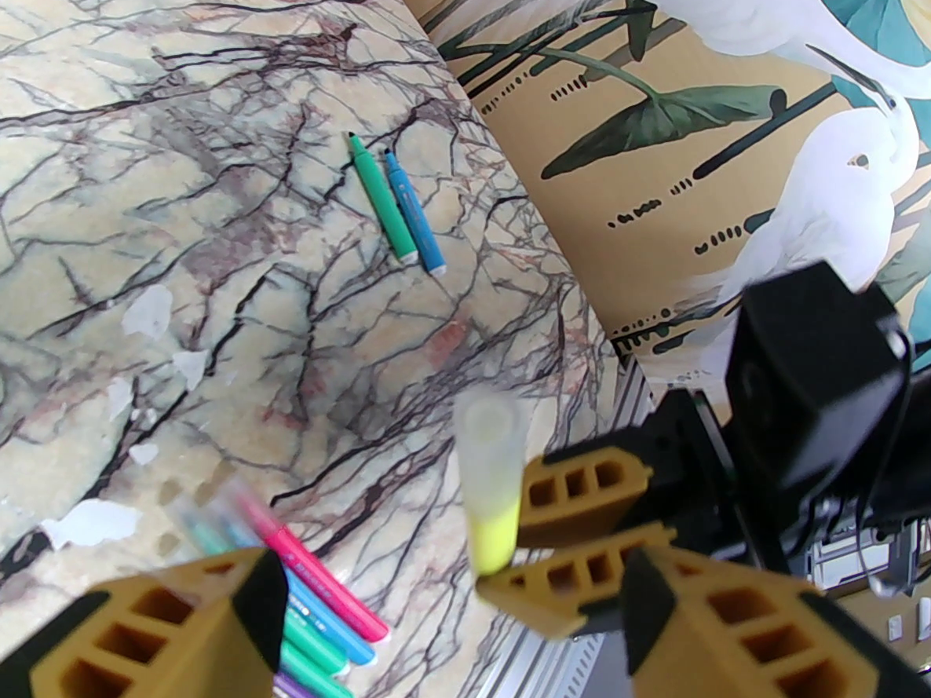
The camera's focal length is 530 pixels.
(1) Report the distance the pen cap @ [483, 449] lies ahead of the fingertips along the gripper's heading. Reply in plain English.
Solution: Projected onto the approach axis, the distance from the fingertips to the pen cap @ [483, 449] comes to 2.4cm.
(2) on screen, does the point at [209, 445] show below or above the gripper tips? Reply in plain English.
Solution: The point at [209, 445] appears above the gripper tips in the picture.
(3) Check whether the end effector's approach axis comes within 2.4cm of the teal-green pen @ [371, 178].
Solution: nope
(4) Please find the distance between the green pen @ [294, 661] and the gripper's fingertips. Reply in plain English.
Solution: The green pen @ [294, 661] lies roughly 19.1cm from the fingertips.
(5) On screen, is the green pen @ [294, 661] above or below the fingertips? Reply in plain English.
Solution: In the frame, the green pen @ [294, 661] is below the fingertips.
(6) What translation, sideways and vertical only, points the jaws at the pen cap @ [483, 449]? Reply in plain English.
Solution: For a straight-on approach to the pen cap @ [483, 449], shift the end effector 1.2cm to the right and 0.7cm up.
